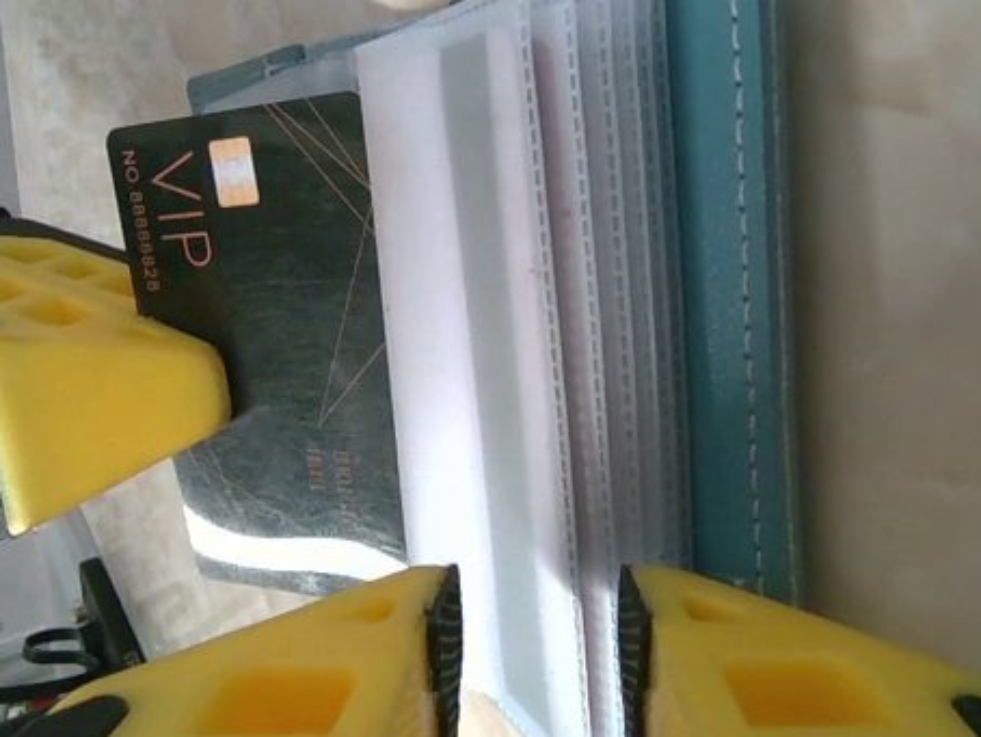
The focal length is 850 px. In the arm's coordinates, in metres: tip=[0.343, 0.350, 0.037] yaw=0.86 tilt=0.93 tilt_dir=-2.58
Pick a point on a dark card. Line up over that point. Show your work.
Dark card: pixel (277, 342)
Spot straight below the gripper: (573, 592)
Gap right in the image: about -0.068 m
Gap up in the image: about 0.016 m
Image right, in the arm's axes = (cos(yaw), sin(yaw)) = (cos(0.86), sin(0.86)) = (0.652, 0.758)
Image up, in the arm's axes = (-sin(yaw), cos(yaw)) = (-0.758, 0.652)
Move = gap right * image right + gap up * image up = -0.068 * (0.652, 0.758) + 0.016 * (-0.758, 0.652) = (-0.056, -0.041) m
Target = tip + move = (0.343, 0.350) + (-0.056, -0.041) = (0.287, 0.309) m
Distance to move = sqrt((-0.056)^2 + (-0.041)^2) = 0.069 m
Lined up already (within 0.02 m)? 0.069 >= 0.02, so no
